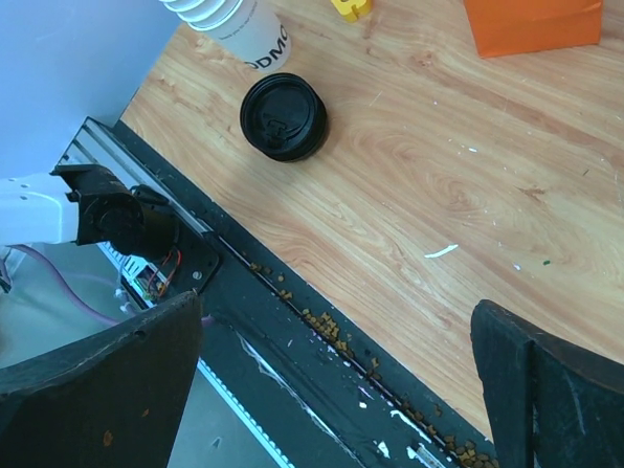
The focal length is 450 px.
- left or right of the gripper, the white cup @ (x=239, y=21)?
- Left.
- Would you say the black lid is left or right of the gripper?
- Left.
